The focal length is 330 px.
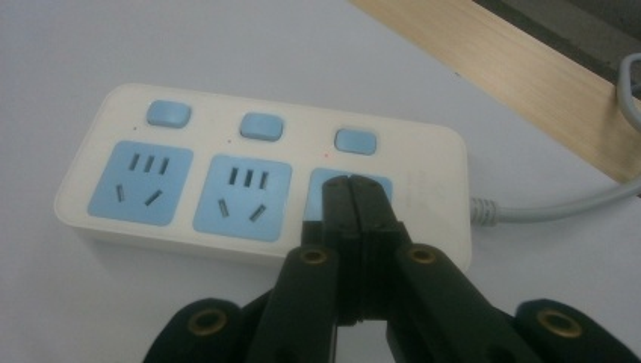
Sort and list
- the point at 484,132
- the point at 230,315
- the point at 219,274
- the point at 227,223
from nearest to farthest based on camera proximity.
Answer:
the point at 230,315, the point at 227,223, the point at 219,274, the point at 484,132

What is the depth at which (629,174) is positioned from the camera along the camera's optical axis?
20.9 cm

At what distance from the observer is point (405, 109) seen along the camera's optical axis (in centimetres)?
19.4

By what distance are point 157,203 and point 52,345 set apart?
0.07m

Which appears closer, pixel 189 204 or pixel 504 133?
pixel 189 204

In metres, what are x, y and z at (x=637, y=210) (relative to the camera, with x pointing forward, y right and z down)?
(0.176, 0.171, 0.016)

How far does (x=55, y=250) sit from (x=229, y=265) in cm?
8.0

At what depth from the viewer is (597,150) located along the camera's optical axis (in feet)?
0.71

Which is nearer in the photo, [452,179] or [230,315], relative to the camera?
[230,315]

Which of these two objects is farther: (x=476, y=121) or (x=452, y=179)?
(x=476, y=121)

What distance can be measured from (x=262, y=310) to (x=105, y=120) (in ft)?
0.41

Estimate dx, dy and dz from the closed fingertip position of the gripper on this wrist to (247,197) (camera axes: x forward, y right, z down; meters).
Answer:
(0.021, -0.038, 0.000)

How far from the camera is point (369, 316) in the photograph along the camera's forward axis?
8.1 cm

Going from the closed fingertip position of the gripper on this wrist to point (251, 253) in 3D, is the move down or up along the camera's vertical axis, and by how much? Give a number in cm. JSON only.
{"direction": "down", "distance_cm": 2.1}

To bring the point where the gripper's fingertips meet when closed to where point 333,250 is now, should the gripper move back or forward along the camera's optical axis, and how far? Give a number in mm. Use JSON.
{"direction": "back", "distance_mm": 37}

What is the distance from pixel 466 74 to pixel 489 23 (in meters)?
0.06

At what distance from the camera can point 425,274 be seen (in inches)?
2.60

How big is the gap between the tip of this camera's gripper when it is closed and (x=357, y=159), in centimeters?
3.6

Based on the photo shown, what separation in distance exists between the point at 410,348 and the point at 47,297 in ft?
0.52

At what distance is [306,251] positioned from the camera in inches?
2.96

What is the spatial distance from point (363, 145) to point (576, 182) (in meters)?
0.13

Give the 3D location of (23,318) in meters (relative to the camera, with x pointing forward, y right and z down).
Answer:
(0.139, -0.126, 0.058)

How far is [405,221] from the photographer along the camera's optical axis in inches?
5.26

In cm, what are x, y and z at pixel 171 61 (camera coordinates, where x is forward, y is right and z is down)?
(19.9, -9.0, -7.3)

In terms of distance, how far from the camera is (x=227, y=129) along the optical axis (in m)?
0.15

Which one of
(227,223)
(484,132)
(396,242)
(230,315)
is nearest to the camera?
(230,315)

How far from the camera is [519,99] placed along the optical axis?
0.23 m
